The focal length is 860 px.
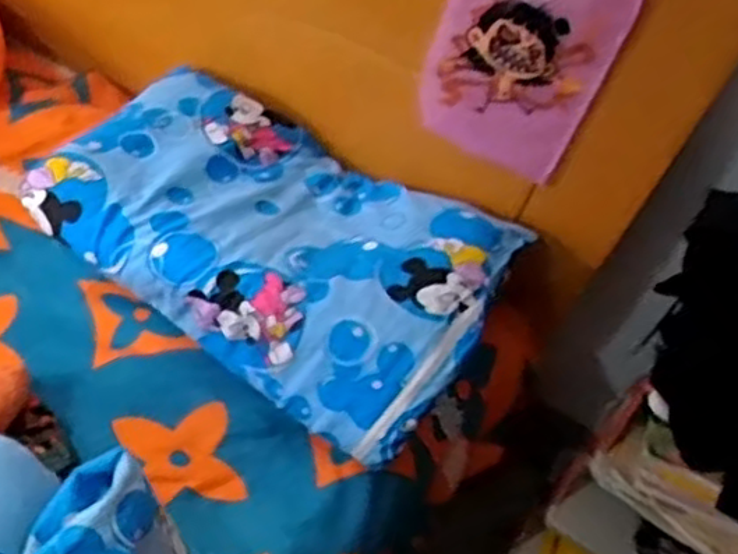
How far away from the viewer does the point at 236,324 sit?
996 mm

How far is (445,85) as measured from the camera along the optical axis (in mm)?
1104

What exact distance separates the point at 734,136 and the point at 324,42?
0.52 m

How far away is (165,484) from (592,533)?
652mm

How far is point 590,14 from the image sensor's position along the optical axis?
3.190ft

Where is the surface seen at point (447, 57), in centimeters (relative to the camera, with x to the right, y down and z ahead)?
(8.7, -26.1, 108.1)

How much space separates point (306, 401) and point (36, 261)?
0.42 m

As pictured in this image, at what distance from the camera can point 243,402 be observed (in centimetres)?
102.5

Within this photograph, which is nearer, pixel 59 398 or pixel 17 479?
pixel 17 479

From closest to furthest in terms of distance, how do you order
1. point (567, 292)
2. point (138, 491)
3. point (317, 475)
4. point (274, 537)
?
point (138, 491) → point (274, 537) → point (317, 475) → point (567, 292)

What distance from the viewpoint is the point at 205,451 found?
99.3 cm

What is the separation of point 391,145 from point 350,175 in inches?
2.87

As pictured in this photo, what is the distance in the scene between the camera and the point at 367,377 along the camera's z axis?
951 millimetres

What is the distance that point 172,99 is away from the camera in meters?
1.14

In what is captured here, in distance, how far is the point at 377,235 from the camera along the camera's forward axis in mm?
1111

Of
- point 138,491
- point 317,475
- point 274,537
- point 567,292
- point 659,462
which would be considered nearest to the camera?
point 138,491

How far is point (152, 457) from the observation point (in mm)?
965

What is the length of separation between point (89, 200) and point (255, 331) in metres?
0.26

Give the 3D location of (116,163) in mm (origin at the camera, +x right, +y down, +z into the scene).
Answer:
(-318, -142, 1054)

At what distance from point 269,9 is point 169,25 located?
168 millimetres

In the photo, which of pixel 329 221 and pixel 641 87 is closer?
pixel 641 87

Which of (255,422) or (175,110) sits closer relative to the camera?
(255,422)

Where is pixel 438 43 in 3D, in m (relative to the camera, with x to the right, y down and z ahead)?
(0.077, -0.277, 1.081)
